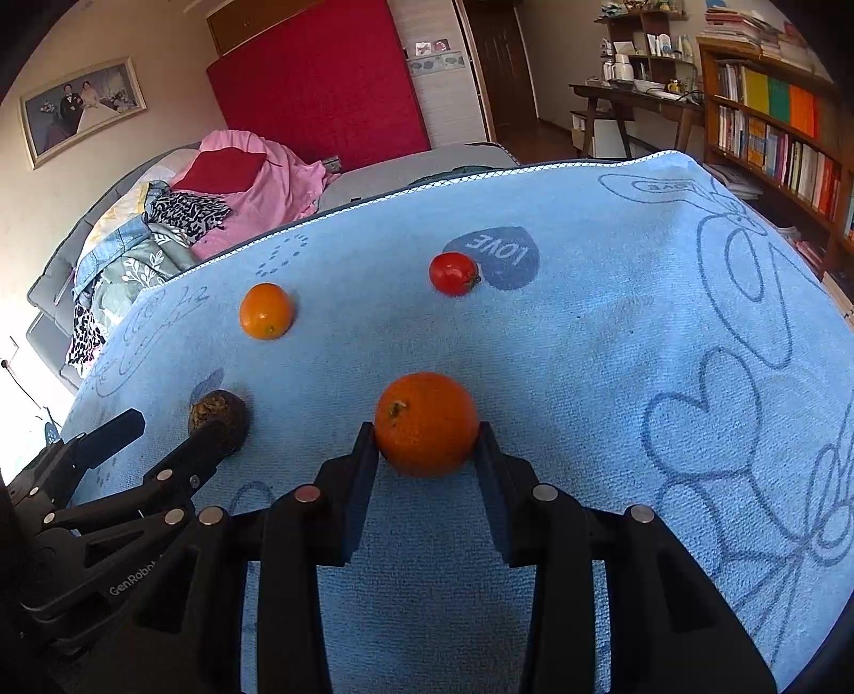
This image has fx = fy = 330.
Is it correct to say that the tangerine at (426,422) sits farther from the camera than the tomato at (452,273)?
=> no
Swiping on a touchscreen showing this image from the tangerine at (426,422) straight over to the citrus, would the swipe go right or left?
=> left
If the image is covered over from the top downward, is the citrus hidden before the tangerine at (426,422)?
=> yes
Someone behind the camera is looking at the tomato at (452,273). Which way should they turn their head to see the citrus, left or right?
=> left
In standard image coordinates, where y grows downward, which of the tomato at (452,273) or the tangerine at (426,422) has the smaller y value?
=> the tomato
